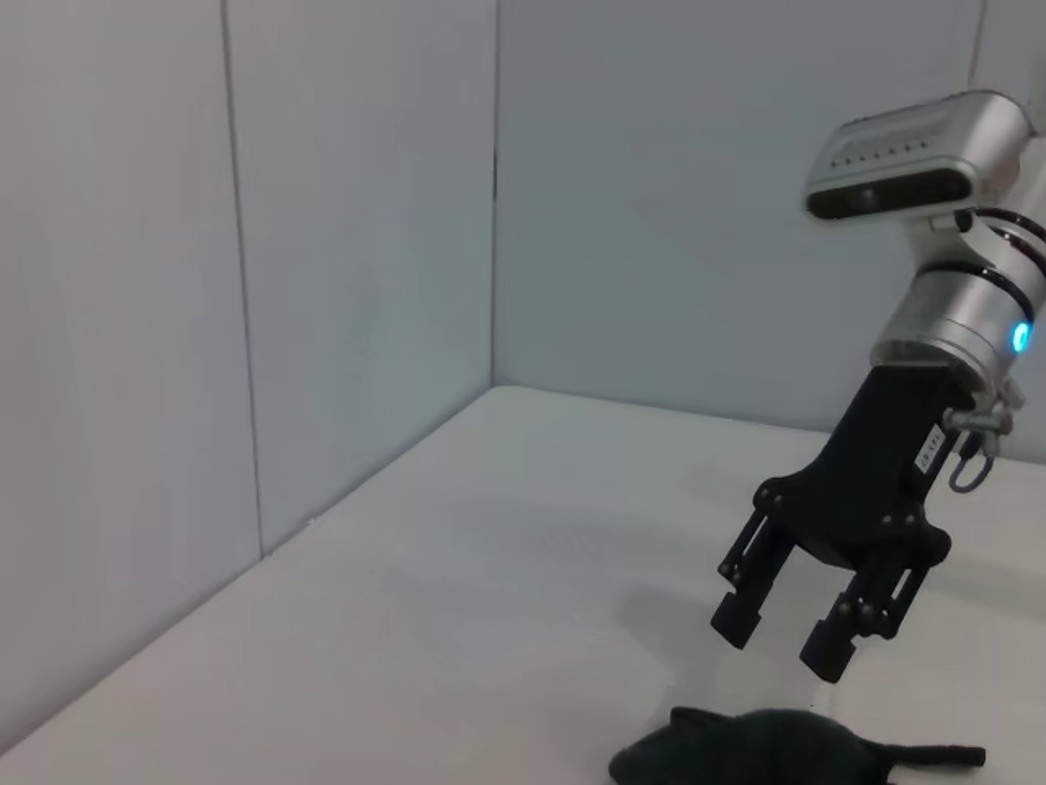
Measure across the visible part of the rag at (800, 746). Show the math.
Actual size ≈ 18.1 cm
Edge pixels: (628, 746), (974, 746)
Size in the image = 974 - 628 = 346 px
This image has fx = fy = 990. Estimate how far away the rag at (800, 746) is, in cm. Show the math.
Depth = focal length × actual size / size in the image = 990 × 18.1 / 346 = 51.8 cm
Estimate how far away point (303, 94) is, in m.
0.648
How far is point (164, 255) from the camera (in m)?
0.552
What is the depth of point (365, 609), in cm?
62.9
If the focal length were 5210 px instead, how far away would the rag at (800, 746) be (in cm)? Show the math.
Depth = focal length × actual size / size in the image = 5210 × 18.1 / 346 = 272.5 cm
